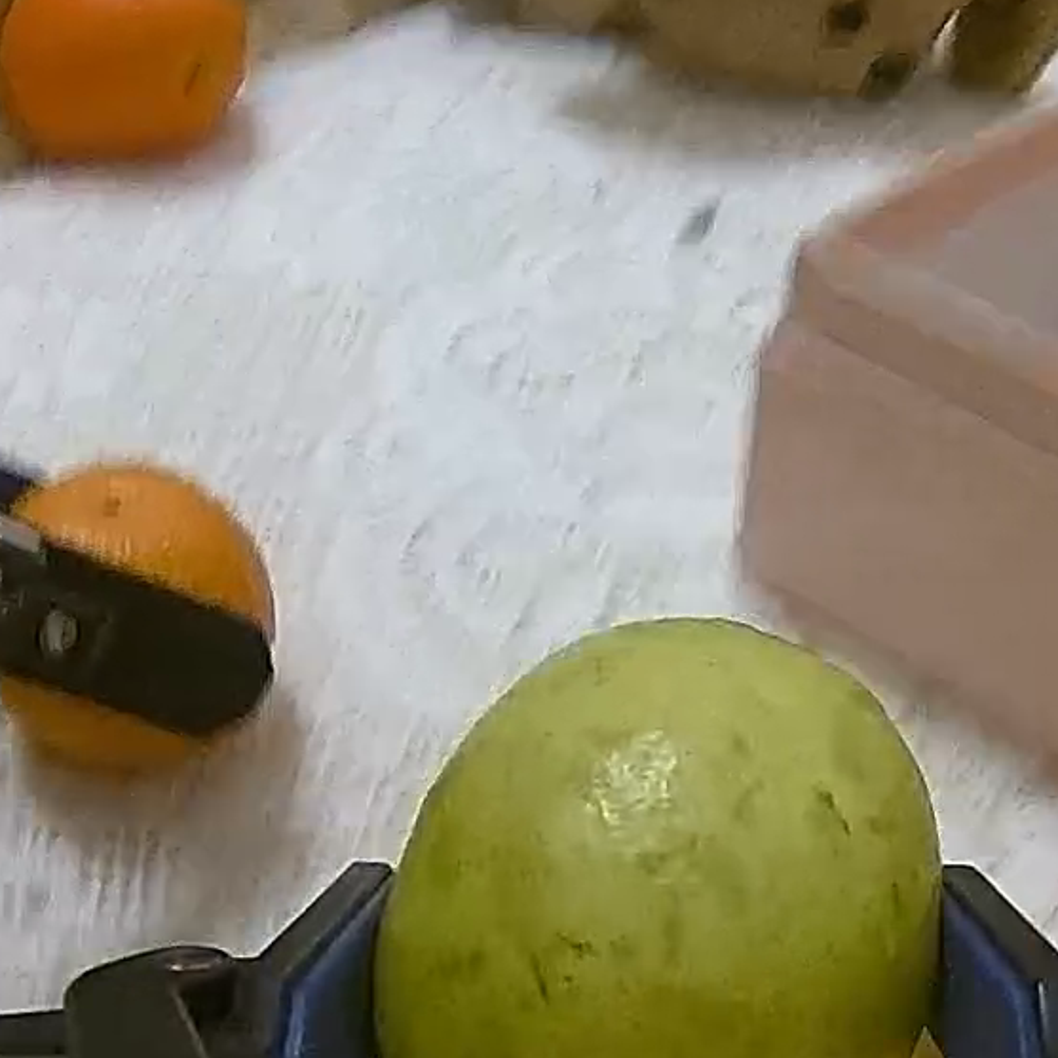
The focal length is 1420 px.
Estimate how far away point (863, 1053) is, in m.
0.111
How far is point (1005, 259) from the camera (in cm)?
27.7
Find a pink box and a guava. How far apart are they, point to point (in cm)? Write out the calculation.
Pink box: pixel (1015, 464), depth ≈ 19.9 cm
Guava: pixel (656, 943), depth ≈ 10.5 cm
Difference in the image plane ≈ 6.6 cm
Depth difference = 19.9 - 10.5 = 9.4 cm
Distance = sqrt(difference in the image plane^2 + depth difference^2) = sqrt(6.6^2 + 9.4^2) = 11.5 cm
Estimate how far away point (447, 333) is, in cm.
31.4
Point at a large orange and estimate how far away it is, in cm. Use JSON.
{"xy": [128, 35], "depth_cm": 35.0}
